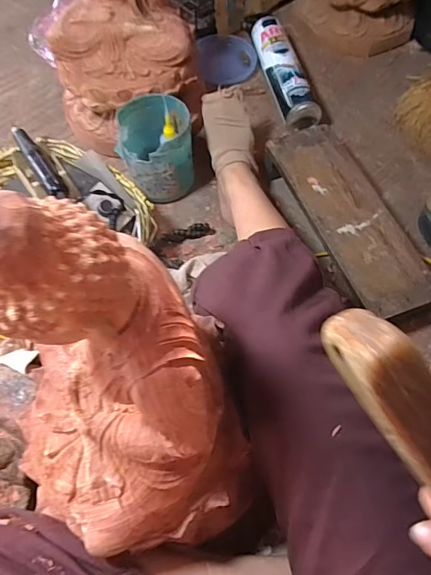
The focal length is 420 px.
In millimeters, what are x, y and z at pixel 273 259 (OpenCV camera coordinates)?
(55, -26, 396)

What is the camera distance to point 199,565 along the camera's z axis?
375mm

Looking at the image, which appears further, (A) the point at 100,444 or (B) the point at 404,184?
(B) the point at 404,184

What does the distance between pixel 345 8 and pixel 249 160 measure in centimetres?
44.0

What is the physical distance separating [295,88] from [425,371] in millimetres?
665

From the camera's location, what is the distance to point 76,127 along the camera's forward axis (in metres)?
0.733

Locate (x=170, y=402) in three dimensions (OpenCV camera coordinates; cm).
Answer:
(-2.5, 6.4, 23.1)

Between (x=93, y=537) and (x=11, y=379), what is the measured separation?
216 mm

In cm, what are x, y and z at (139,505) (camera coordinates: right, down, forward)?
(-5.8, 16.5, 31.4)

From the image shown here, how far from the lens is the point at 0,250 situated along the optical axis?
0.519 ft

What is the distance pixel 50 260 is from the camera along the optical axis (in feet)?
0.570

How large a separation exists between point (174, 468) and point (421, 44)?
36.34 inches

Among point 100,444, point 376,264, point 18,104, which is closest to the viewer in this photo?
point 100,444

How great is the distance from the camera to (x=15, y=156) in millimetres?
585

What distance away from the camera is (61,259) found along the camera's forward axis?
0.176 m

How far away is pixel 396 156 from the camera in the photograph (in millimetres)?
716

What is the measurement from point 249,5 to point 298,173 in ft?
1.455

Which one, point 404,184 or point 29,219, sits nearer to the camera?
point 29,219

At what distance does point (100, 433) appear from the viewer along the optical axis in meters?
0.323

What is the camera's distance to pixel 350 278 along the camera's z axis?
0.548 meters

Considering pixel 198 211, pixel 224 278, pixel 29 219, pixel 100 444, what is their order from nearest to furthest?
pixel 29 219 < pixel 100 444 < pixel 224 278 < pixel 198 211

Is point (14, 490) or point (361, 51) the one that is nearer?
point (14, 490)

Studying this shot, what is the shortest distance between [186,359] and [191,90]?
624mm
